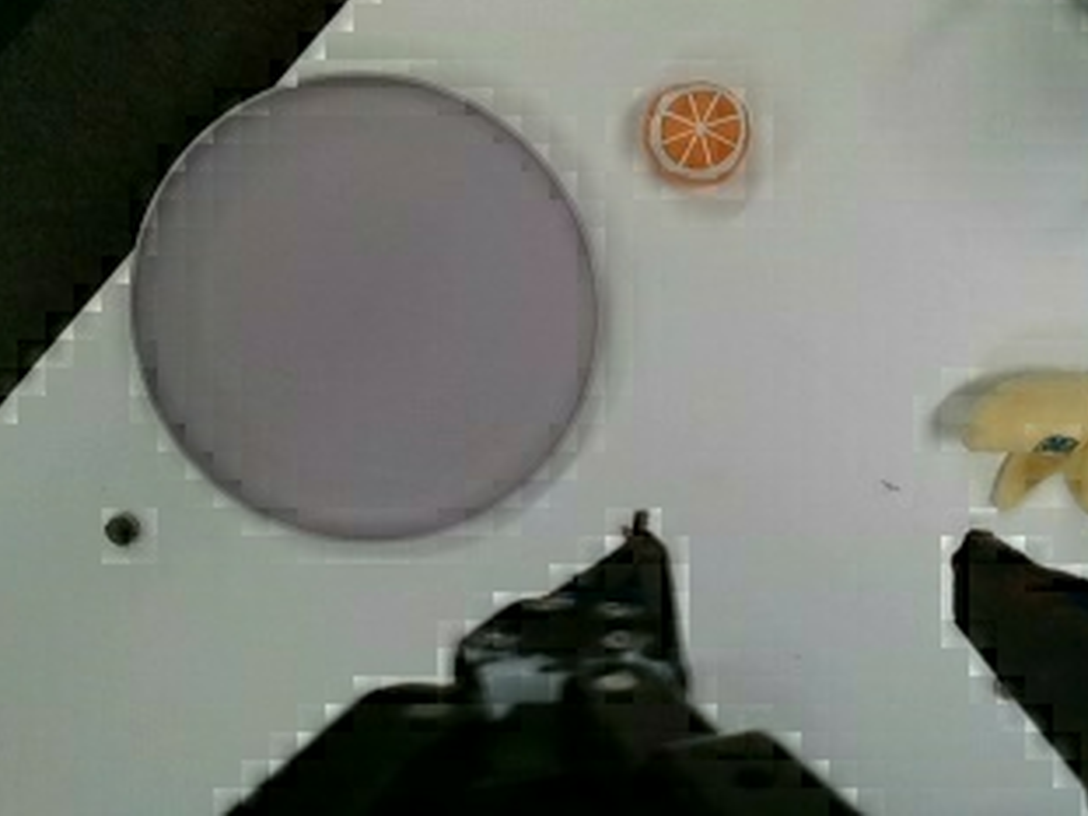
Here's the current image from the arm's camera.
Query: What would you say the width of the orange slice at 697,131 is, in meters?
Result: 0.051 meters.
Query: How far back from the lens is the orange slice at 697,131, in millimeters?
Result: 540 millimeters.
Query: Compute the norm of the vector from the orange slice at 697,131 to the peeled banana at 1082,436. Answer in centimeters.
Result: 24.5 centimeters.
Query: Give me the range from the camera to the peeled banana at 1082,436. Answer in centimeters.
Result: 54.0 centimeters.
